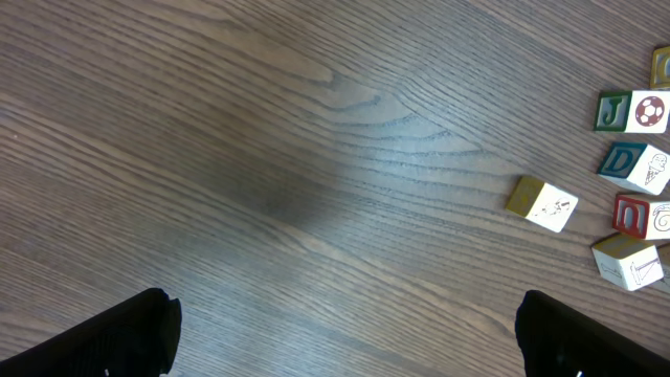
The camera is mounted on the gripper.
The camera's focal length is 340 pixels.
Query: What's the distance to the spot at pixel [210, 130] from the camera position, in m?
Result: 0.257 m
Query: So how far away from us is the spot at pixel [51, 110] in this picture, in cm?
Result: 24.8 cm
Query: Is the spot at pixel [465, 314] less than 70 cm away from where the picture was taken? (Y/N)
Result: Y
